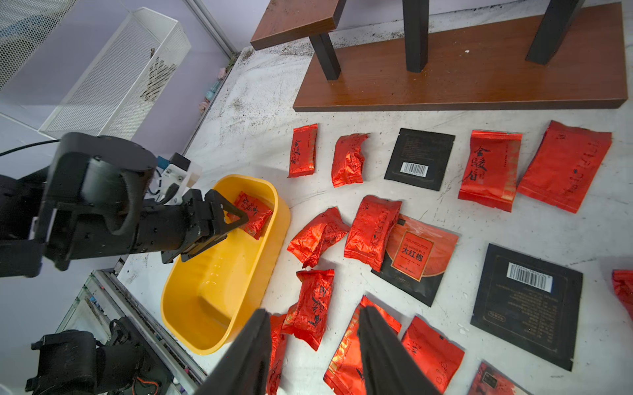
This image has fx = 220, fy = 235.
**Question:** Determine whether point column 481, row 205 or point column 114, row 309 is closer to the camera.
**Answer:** point column 481, row 205

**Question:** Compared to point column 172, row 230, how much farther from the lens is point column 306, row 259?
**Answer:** approx. 5.8 cm

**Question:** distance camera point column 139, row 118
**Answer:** approx. 49.4 cm

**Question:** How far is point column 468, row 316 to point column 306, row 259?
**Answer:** approx. 20.7 cm

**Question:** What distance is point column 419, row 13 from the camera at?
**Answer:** approx. 29.8 cm

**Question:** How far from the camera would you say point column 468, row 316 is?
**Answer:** approx. 24.9 cm

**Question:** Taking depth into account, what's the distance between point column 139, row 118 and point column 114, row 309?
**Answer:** approx. 40.3 cm

